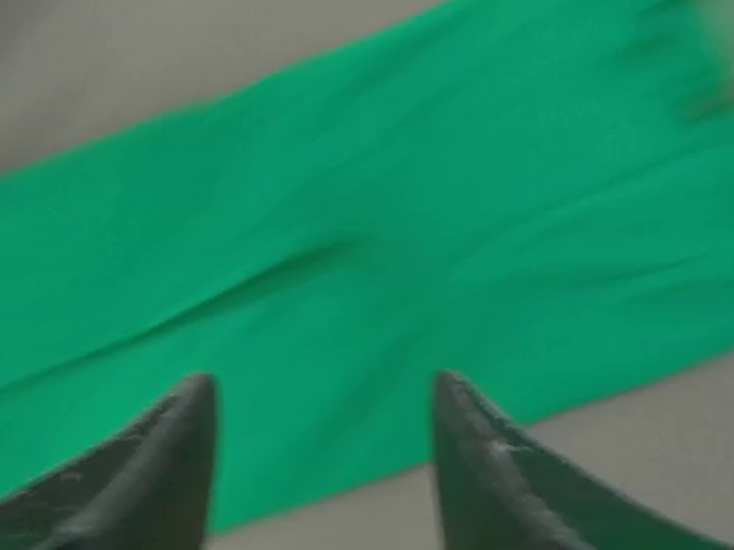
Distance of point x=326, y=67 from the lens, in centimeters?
42.5 centimeters.
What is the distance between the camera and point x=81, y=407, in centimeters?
38.4 centimeters.
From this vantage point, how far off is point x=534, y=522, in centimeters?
8.2 centimeters.
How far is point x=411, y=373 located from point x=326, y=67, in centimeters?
17.0 centimeters.
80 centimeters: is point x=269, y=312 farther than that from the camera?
Nope.
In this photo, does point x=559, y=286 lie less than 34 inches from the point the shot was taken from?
Yep.
